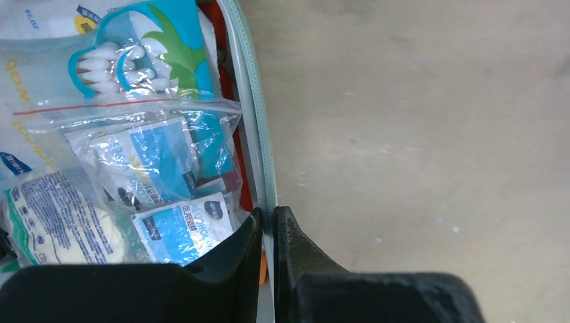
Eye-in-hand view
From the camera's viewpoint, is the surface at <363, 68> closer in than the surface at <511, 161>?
yes
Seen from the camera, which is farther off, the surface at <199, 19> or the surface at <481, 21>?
the surface at <481, 21>
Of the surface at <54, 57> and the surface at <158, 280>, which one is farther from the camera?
the surface at <54, 57>
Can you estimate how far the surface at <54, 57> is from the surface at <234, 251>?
roughly 0.103 m
